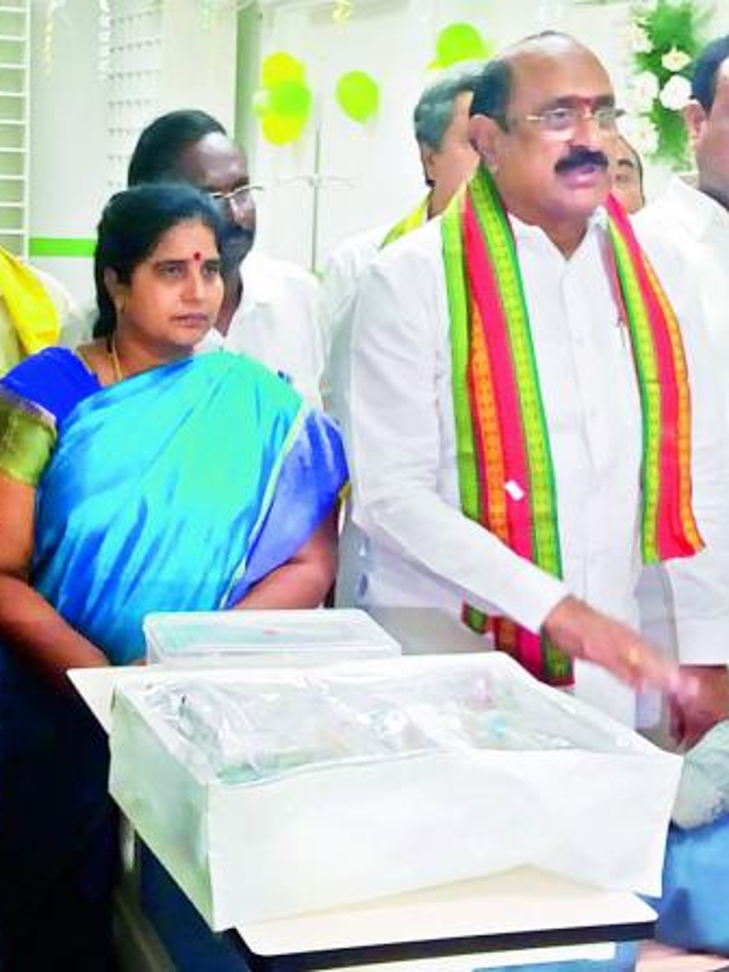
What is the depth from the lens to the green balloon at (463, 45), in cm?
371.7
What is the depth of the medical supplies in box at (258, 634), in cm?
170.6
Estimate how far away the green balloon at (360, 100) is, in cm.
480.5
